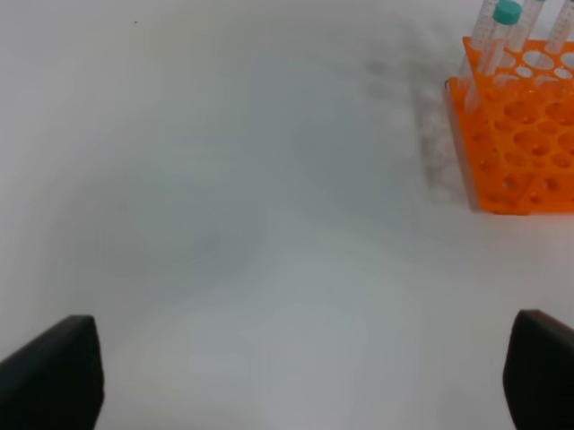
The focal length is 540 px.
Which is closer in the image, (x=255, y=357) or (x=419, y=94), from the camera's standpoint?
(x=255, y=357)

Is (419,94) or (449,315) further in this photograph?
(419,94)

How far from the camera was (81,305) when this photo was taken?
0.39 m

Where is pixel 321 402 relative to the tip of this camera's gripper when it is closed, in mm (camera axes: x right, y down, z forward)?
(16, 90, 232)

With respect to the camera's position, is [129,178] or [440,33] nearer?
[129,178]

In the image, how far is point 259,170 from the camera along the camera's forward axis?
18.65 inches

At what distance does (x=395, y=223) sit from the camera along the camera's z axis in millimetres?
448

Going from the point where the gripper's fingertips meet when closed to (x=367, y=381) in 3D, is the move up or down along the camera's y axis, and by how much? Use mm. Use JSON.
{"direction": "down", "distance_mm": 79}

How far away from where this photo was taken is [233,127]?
19.81 inches

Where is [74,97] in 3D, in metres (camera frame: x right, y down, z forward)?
(-0.204, -0.114, 0.516)

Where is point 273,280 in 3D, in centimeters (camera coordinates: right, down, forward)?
(-1.3, 4.7, 40.8)

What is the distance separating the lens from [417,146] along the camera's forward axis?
0.50 meters

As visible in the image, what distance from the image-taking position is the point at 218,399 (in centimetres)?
35.3

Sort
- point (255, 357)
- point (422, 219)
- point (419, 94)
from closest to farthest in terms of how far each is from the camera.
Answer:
point (255, 357), point (422, 219), point (419, 94)

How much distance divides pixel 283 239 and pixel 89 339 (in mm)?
324

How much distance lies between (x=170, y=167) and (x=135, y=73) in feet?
0.43

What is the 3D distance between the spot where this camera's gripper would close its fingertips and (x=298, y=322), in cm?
26.8

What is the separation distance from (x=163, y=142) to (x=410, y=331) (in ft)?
0.87

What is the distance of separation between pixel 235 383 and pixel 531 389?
0.29 meters

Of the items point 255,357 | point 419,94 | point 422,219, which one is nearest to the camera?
point 255,357

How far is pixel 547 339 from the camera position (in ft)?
0.34

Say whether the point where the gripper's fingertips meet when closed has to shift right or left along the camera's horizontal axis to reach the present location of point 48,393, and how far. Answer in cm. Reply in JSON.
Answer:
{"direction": "left", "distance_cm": 4.2}

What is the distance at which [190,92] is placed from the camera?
1.736 feet

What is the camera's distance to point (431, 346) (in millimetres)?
384

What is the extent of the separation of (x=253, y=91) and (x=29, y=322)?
289mm

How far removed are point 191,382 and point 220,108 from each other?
0.26 meters

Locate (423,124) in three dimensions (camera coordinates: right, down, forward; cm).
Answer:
(12.6, -9.0, 52.1)
